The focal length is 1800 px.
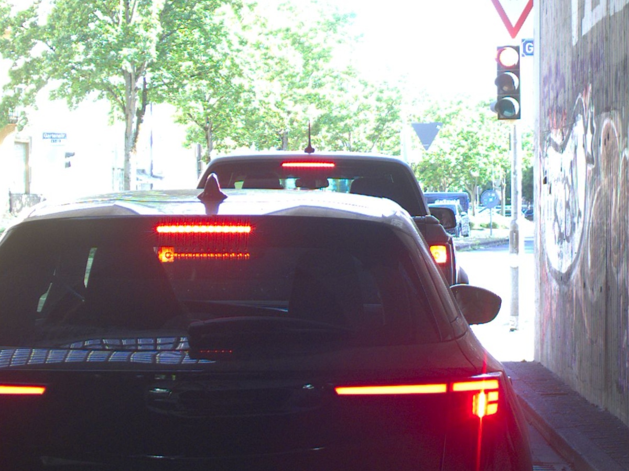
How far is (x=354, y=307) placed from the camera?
4575 mm

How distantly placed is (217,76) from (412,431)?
5760 cm

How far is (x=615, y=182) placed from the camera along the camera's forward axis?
39.9 feet

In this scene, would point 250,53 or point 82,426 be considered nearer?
point 82,426

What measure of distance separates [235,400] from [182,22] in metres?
53.6

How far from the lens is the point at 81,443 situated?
4252mm

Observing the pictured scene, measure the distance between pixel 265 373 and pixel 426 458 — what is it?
1.45 ft

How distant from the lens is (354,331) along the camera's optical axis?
4.58 m

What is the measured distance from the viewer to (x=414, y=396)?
14.3ft

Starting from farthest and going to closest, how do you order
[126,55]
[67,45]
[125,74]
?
[125,74], [67,45], [126,55]

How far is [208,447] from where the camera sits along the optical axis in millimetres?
4300

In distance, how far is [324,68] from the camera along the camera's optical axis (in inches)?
3044

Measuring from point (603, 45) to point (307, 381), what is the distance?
868 cm

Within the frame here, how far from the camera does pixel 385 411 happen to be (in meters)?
4.38

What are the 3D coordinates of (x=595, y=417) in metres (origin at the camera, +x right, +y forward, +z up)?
(1.87, 11.90, -1.20)

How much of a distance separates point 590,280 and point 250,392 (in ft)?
31.0

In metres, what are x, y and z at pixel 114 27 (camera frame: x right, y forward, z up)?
(-6.11, 55.06, 6.32)

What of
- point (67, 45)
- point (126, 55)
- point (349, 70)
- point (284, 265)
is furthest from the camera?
point (349, 70)

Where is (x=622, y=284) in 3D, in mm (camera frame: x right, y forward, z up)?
(2030, 11787, -325)

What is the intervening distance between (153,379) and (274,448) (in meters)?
0.34

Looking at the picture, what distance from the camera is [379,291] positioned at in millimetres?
4744

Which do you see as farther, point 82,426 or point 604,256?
point 604,256

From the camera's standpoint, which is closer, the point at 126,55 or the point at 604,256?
the point at 604,256
